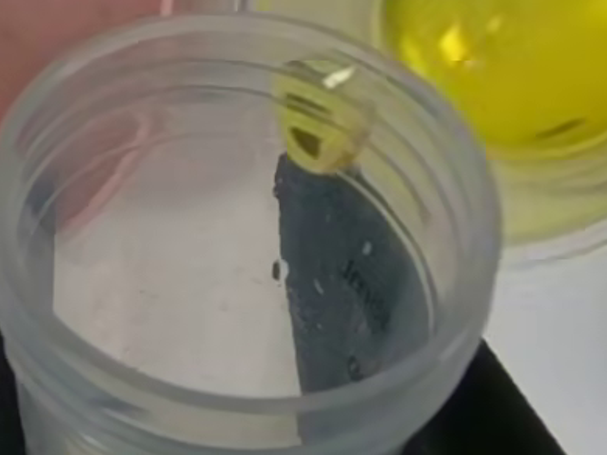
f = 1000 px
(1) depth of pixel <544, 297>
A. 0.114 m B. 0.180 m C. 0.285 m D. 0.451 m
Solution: C.
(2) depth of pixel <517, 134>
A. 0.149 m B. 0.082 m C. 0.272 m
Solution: C.
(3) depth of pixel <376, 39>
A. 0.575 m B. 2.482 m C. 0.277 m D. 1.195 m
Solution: C.
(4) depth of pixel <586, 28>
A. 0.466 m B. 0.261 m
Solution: B.
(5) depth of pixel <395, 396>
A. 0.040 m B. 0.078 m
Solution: B.
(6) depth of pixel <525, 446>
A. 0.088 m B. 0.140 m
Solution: A.
